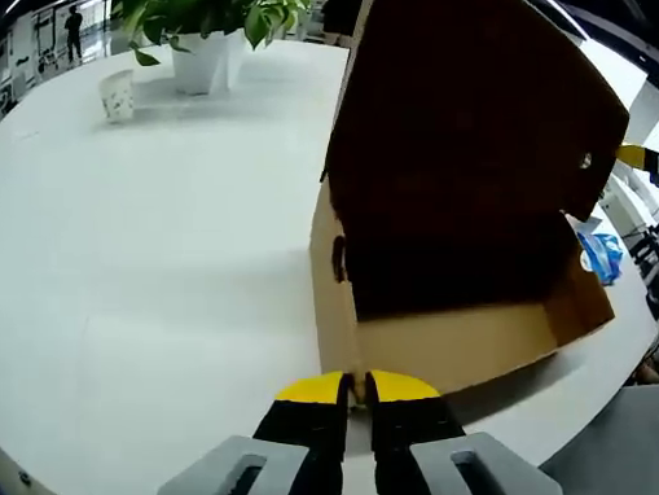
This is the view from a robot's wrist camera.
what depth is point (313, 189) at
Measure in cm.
30.8
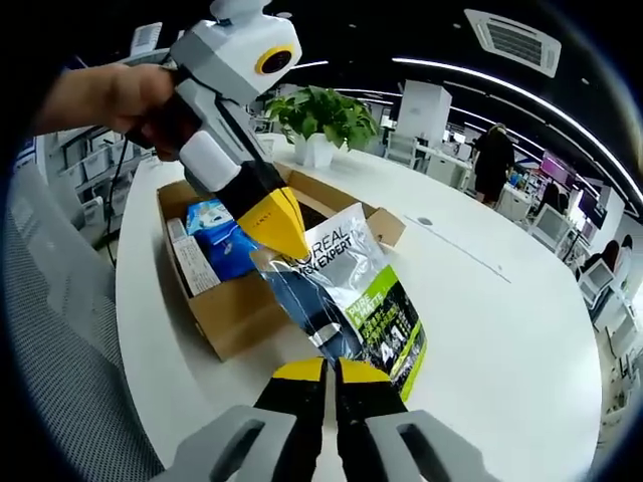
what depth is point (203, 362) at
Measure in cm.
16.1
